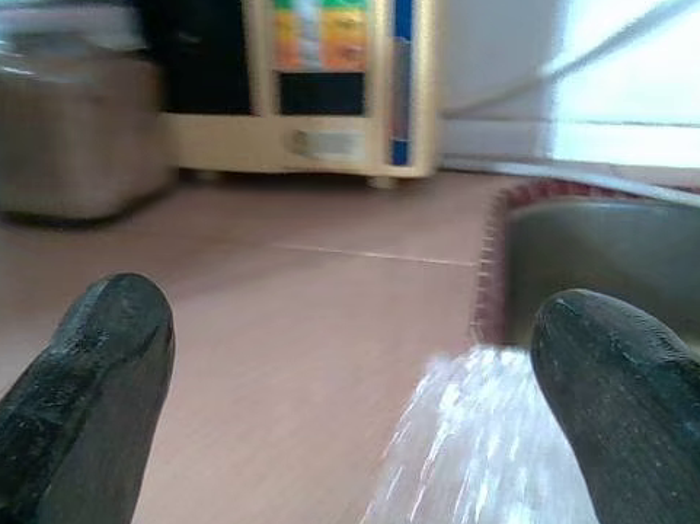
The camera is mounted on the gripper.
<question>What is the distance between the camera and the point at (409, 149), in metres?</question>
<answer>About 0.44 metres from the camera.</answer>
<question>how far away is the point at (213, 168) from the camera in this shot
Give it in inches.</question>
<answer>Looks like 19 inches.</answer>
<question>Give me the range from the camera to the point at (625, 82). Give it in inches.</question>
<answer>It's about 21 inches away.</answer>
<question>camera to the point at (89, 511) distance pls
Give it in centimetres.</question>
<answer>Around 6 centimetres.</answer>
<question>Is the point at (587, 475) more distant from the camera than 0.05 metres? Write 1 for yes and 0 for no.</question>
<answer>1</answer>
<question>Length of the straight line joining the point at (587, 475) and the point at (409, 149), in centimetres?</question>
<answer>37 centimetres</answer>
